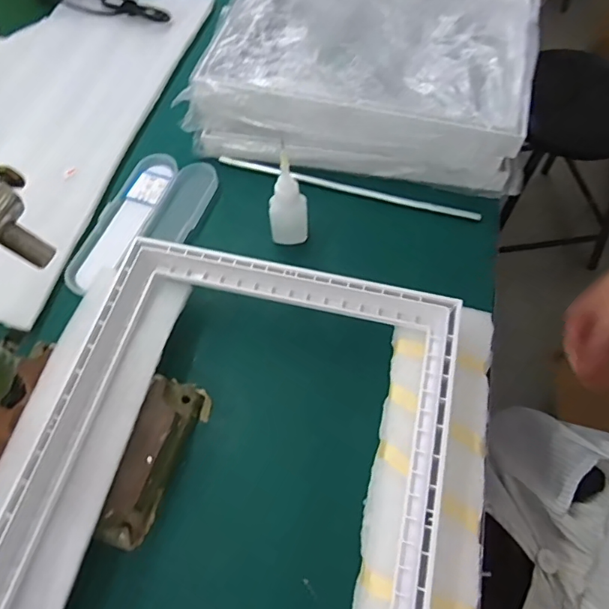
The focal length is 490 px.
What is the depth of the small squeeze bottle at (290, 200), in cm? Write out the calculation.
Endpoints: (282, 143), (285, 245)
Actual size ~ 9.3 cm
Size in pixels = sqrt((285 - 282)**2 + (245 - 143)**2) = 102 px
Distance = focal length * actual size / size in pixels = 490 * 9.3 / 102 = 44.7 cm
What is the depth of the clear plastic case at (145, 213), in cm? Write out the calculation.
Endpoints: (174, 159), (75, 294)
Actual size ~ 16.8 cm
Size in pixels = sqrt((174 - 75)**2 + (294 - 159)**2) = 167 px
Distance = focal length * actual size / size in pixels = 490 * 16.8 / 167 = 49.3 cm
